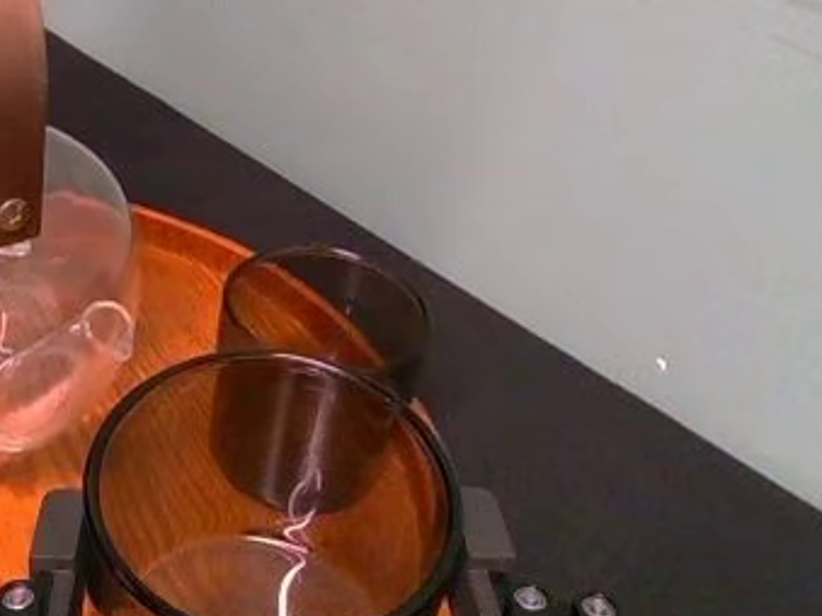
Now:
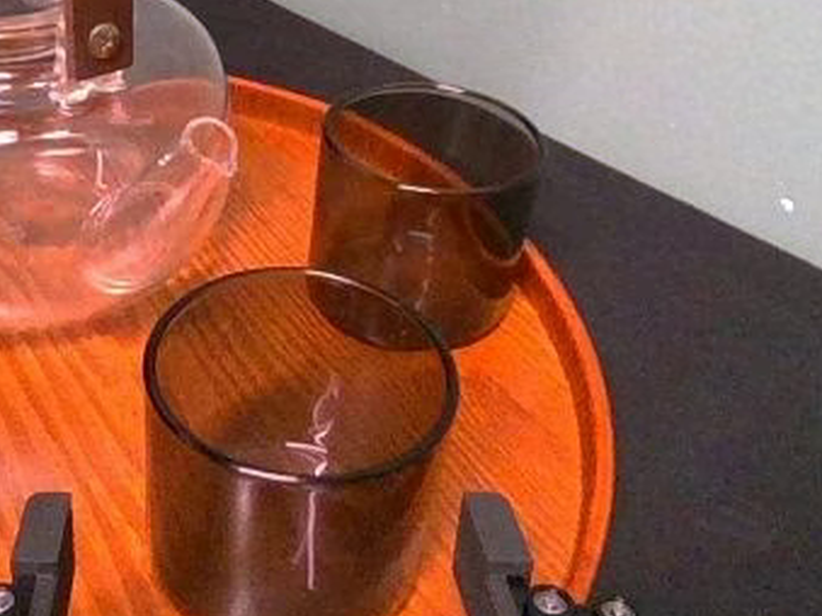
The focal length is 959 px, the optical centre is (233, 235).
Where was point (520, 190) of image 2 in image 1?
[404, 367]
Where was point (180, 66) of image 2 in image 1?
[89, 221]
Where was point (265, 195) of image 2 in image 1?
[170, 334]
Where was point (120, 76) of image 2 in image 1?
[27, 243]
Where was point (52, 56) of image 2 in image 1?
out of view
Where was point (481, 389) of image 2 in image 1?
hidden
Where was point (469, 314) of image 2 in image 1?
[356, 474]
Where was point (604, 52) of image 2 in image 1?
[500, 203]
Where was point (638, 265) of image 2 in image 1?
[522, 418]
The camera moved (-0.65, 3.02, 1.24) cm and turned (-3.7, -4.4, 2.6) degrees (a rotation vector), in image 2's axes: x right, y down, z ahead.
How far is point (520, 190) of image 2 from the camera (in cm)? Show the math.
Match in image 1: (404, 367)
Lens distortion: small
Corrected for the turn = (404, 367) rotated by (3.7, 4.4, -2.6) degrees = (484, 296)
Parallax in y = 296 − 190 = 106 px
Pixels from centre = 296 − 235 = 61 px
Depth = (focal length × move down − pixels from centre × move ahead) ÷ parallax = (959 × 3.02 − 61 × 1.24) ÷ 106 = (2896.18 − 75.64) ÷ 106 = 2820.54 ÷ 106 = 26.6 cm
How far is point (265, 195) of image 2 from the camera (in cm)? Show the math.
Match in image 1: (170, 334)
Lens distortion: small
Corrected for the turn = (170, 334) rotated by (3.7, 4.4, -2.6) degrees = (247, 273)
Parallax in y = 273 − 195 = 78 px
Pixels from centre = 273 − 235 = 38 px
Depth = (focal length × move down − pixels from centre × move ahead) ÷ parallax = (959 × 3.02 − 38 × 1.24) ÷ 78 = (2896.18 − 47.12) ÷ 78 = 2849.06 ÷ 78 = 36.5 cm
